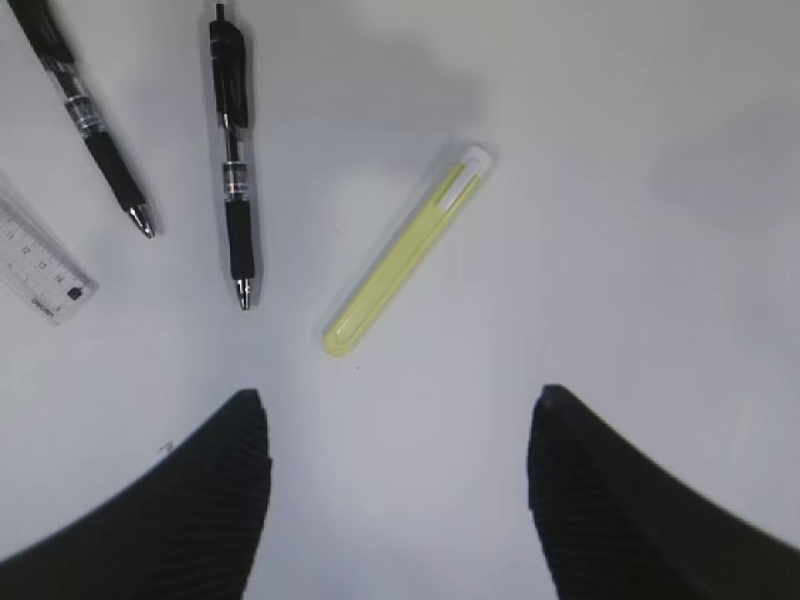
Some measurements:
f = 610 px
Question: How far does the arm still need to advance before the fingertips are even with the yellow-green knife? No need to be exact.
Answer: It's 0.19 meters.

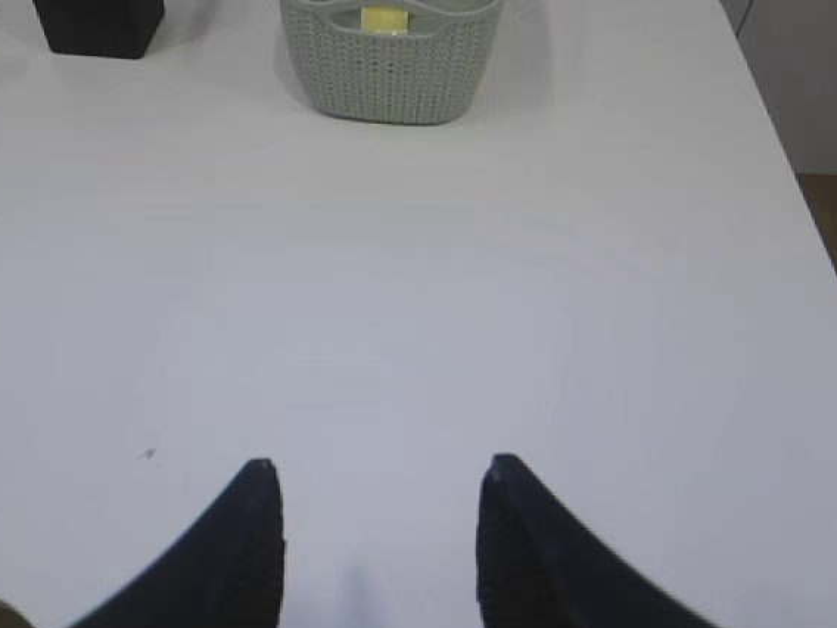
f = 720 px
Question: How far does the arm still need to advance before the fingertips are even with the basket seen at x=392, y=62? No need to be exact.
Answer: It's 0.41 meters.

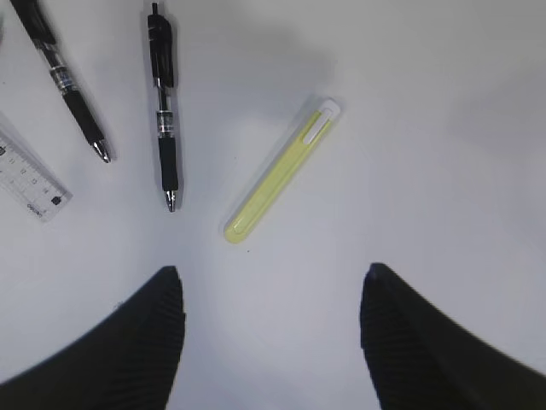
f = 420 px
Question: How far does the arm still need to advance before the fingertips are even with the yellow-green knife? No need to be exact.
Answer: It's 0.19 meters.

